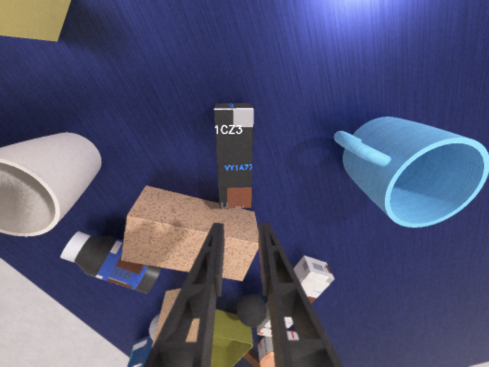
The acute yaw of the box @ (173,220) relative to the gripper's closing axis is 19°.
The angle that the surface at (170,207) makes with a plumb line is 0°.
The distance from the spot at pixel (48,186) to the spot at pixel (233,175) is 135 millimetres.
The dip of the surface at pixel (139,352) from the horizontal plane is 90°.
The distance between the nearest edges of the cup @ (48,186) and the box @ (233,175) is 112 millimetres.
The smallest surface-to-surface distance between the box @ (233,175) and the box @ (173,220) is 13 millimetres.
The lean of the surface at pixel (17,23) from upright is 0°.
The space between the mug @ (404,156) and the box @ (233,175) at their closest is 71 millimetres.
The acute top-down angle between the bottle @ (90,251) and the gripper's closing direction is 35°.
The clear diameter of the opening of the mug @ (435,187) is 71 millimetres.
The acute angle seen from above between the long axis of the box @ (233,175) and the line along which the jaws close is 90°.
